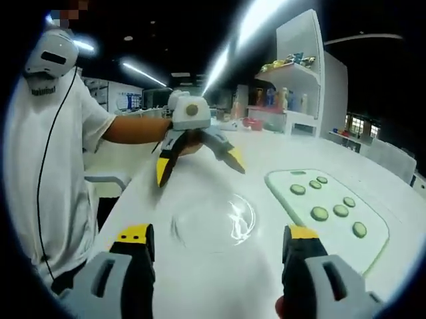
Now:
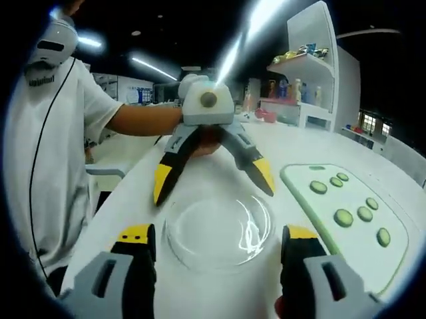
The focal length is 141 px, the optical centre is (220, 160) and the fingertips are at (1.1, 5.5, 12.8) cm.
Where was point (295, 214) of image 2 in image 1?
[278, 212]
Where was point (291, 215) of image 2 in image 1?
[274, 212]
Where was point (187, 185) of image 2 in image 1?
[179, 184]
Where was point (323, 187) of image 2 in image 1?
[302, 189]
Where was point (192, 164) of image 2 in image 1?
[181, 164]
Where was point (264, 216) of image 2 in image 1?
[250, 212]
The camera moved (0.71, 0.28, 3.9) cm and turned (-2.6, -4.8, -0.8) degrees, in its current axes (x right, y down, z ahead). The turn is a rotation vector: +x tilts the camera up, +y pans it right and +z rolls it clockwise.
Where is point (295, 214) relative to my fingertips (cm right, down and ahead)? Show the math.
Same point in image 1: (278, 212)
Lens distortion: too large to triangulate
Depth ≈ 14.5 cm
Right of the camera ≈ 9.2 cm
Down from the camera ≈ 6.8 cm
Offset = (right, down, depth) − fingertips = (9.2, 6.8, 14.5) − (1.1, 5.5, 12.8) = (8.1, 1.3, 1.7) cm
Between the fingers? no
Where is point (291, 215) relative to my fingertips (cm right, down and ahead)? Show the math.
Same point in image 1: (274, 212)
Lens distortion: too large to triangulate
Depth ≈ 14.5 cm
Right of the camera ≈ 8.6 cm
Down from the camera ≈ 6.8 cm
Offset = (right, down, depth) − fingertips = (8.6, 6.8, 14.5) − (1.1, 5.5, 12.8) = (7.5, 1.3, 1.7) cm
Between the fingers? no
